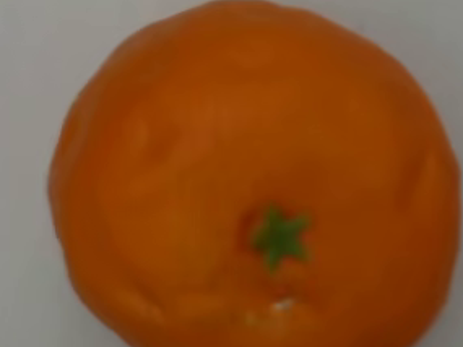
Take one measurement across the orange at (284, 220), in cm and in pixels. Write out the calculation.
Actual size ~ 6.9 cm
Opposite edges: (99, 72), (424, 331)
Size in the image = sqrt((424 - 99)**2 + (331 - 72)**2) = 416 px
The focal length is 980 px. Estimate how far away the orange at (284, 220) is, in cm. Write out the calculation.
Depth = focal length * actual size / size in the image = 980 * 6.9 / 416 = 16.3 cm
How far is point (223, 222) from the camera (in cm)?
15.0
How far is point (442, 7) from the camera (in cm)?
20.1
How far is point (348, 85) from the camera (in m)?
0.15
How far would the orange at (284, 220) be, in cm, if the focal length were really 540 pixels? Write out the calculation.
Depth = focal length * actual size / size in the image = 540 * 6.9 / 416 = 9.0 cm
